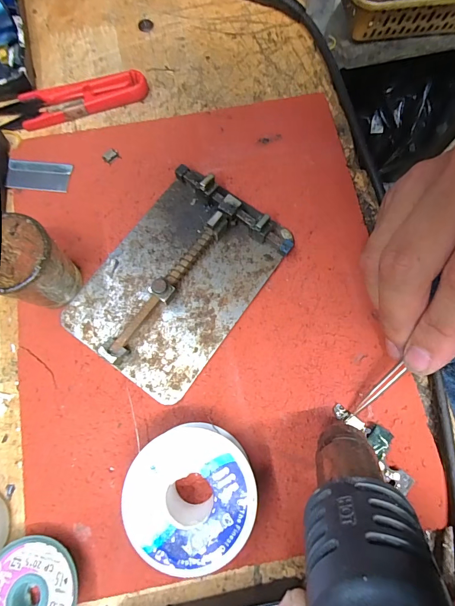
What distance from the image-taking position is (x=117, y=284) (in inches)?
7.47

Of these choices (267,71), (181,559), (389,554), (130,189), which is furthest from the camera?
(267,71)

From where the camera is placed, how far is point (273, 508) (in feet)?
0.55

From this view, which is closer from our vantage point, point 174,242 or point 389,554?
point 389,554

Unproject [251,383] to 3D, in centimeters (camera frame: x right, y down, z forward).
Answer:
(1.3, 4.2, 18.1)

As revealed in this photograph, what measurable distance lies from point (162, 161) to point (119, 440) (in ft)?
0.54

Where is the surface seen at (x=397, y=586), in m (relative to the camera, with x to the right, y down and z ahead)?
(0.040, 0.067, 0.081)

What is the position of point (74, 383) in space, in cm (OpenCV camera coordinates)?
(-8.0, 4.2, 18.0)

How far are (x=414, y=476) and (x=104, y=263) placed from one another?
0.20 meters

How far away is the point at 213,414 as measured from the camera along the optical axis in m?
0.18

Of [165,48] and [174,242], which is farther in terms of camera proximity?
[165,48]

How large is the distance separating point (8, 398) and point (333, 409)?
6.73 inches

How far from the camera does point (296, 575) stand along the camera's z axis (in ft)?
0.53

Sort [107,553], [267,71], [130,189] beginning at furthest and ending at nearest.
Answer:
[267,71]
[130,189]
[107,553]

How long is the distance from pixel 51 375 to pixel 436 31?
61.5 centimetres

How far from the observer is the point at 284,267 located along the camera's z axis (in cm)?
19.7

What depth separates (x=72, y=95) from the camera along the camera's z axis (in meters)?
0.22

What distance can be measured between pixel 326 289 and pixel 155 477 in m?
0.13

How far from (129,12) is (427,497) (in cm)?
35.7

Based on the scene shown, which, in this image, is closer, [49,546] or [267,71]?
[49,546]

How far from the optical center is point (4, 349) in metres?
0.19

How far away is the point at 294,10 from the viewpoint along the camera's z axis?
0.24 m

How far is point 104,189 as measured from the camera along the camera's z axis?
0.21 meters
